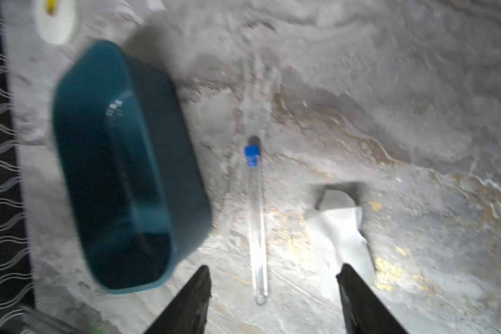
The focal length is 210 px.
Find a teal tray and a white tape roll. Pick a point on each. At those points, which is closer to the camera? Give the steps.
Teal tray: pixel (81, 119), depth ≈ 28.1 cm
White tape roll: pixel (56, 8), depth ≈ 35.6 cm
Compare the depths: 28.1 < 35.6
Closer: teal tray
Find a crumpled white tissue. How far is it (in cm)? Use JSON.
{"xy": [338, 233], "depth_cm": 18.2}
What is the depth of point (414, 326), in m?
0.177
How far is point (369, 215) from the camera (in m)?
0.186
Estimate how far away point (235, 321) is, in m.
0.253
